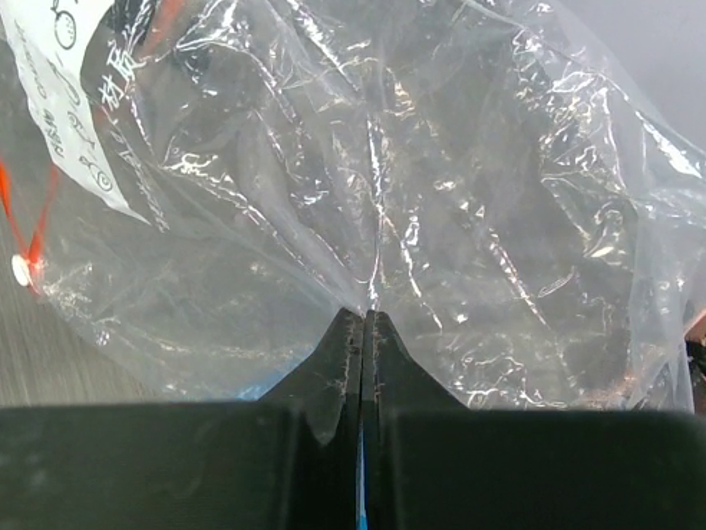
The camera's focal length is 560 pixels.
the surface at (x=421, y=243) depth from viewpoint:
249 millimetres
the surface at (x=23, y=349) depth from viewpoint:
506 millimetres
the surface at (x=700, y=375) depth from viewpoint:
495 millimetres
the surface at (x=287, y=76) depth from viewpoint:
231 millimetres
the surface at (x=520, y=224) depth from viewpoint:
267 millimetres
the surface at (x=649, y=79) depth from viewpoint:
592 millimetres
